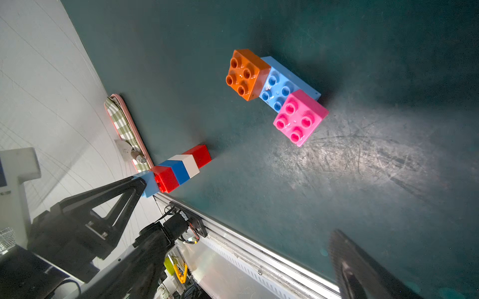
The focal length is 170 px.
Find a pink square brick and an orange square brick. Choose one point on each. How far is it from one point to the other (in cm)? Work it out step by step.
Pink square brick: at (301, 113), depth ~ 13.5 cm
Orange square brick: at (248, 73), depth ~ 15.3 cm
Offset across the image ~ 5.7 cm
Depth offset = 15.3 - 13.5 = 1.8 cm
Total distance = sqrt(offset across the image**2 + depth offset**2) = sqrt(5.7**2 + 1.8**2) = 6.0 cm
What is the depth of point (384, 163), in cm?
14.5
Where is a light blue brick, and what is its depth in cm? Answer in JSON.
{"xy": [283, 83], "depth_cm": 15.6}
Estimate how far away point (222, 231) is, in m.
0.41
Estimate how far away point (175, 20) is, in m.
0.24
